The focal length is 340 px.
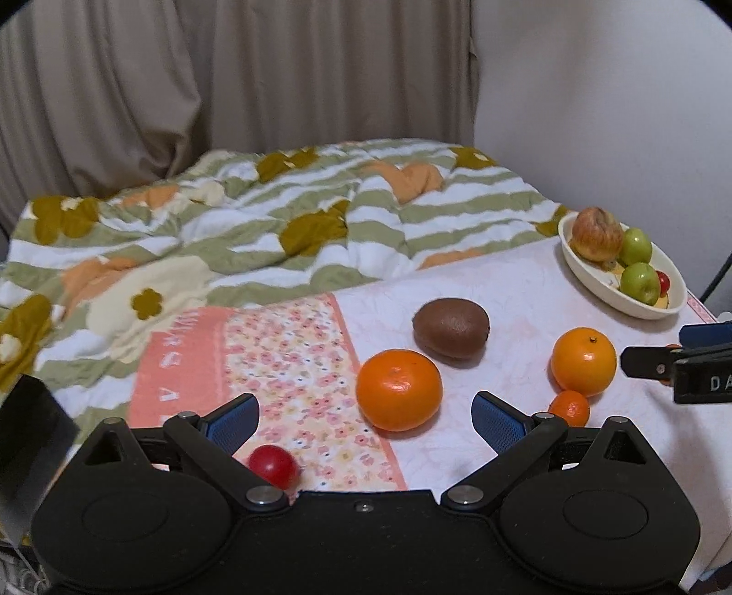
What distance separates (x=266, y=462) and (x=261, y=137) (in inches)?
52.62

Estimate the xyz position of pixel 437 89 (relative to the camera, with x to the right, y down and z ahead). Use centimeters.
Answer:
(31.3, -100.1, 122.0)

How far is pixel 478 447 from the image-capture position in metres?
0.218

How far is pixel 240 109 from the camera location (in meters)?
1.040

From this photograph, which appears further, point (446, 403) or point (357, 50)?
point (357, 50)

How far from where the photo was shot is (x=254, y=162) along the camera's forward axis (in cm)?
100.9

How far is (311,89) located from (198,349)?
4.039 feet

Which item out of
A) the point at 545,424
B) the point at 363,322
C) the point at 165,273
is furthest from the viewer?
the point at 165,273

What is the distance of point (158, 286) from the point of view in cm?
57.9

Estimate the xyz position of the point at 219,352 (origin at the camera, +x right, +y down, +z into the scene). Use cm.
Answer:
(-12.6, 2.9, 27.7)

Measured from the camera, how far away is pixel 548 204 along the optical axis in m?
0.798

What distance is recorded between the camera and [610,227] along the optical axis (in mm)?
321

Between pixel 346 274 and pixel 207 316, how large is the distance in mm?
285

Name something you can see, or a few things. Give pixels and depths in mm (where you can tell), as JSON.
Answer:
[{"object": "cherry tomato", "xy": [273, 466], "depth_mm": 189}, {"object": "cream bowl", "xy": [590, 270]}, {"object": "rumpled green-and-white striped quilt", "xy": [256, 220], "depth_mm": 748}, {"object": "brown kiwi", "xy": [452, 327], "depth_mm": 253}, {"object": "large mandarin", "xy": [399, 389], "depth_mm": 211}, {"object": "white wall", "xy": [618, 92]}]

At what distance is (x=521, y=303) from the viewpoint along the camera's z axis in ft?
1.044

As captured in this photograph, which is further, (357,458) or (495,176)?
(495,176)

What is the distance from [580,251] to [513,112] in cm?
99.6

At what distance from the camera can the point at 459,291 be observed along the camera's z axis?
13.00 inches
